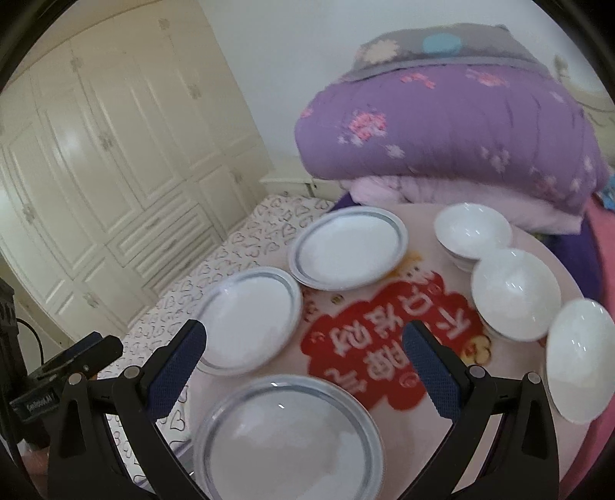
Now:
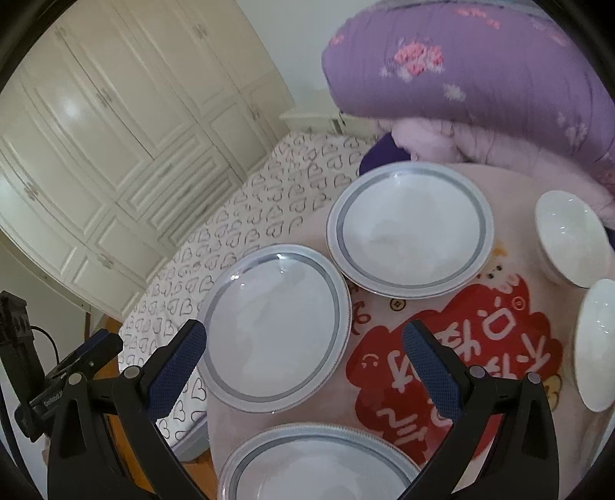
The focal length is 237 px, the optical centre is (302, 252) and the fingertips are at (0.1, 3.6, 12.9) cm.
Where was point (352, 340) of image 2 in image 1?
[303, 325]
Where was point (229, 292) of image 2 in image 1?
[215, 302]
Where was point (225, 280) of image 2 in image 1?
[213, 291]
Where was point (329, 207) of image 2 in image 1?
[292, 245]
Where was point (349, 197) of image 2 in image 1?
[305, 235]
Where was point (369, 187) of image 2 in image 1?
[320, 228]
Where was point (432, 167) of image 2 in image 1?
[367, 209]
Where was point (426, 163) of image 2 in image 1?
[363, 207]
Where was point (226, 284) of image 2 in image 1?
[214, 294]
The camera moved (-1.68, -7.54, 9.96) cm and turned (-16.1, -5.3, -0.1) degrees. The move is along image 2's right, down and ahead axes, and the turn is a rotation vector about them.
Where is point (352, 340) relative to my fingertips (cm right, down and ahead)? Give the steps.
Same point in image 1: (303, 325)
Lens distortion: small
Without the rotation = (303, 325) rotated by (16.1, 5.3, 0.1) degrees = (325, 256)
Parallax in y = 256 - 340 = -84 px
Pixels from centre = 256 - 252 = 4 px
Depth = (focal length * move down - pixels from centre * move ahead) / parallax = (237 * (-7.54) - 4 * 9.96) / (-84) = (-1786.98 - 39.84) / (-84) = -1826.82 / (-84) = 21.7 cm
Right of the camera: about 4.9 cm
Down from the camera: about 8.7 cm
Offset = (right, down, depth) - fingertips = (4.9, 8.7, 21.7) - (0.1, 3.6, 12.9) = (4.8, 5.1, 8.8) cm
Between the fingers? no
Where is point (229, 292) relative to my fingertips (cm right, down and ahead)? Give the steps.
Same point in image 1: (215, 302)
Lens distortion: small
Without the rotation = (215, 302) rotated by (16.1, 5.3, 0.1) degrees = (241, 234)
Parallax in y = 234 - 292 = -58 px
Pixels from centre = 234 - 252 = -18 px
Depth = (focal length * move down - pixels from centre * move ahead) / parallax = (237 * (-7.54) - (-18) * 9.96) / (-58) = (-1786.98 - (-179.28)) / (-58) = -1607.7 / (-58) = 27.7 cm
Right of the camera: about -9.0 cm
Down from the camera: about 5.0 cm
Offset = (right, down, depth) - fingertips = (-9.0, 5.0, 27.7) - (0.1, 3.6, 12.9) = (-9.1, 1.4, 14.8) cm
Between the fingers? no
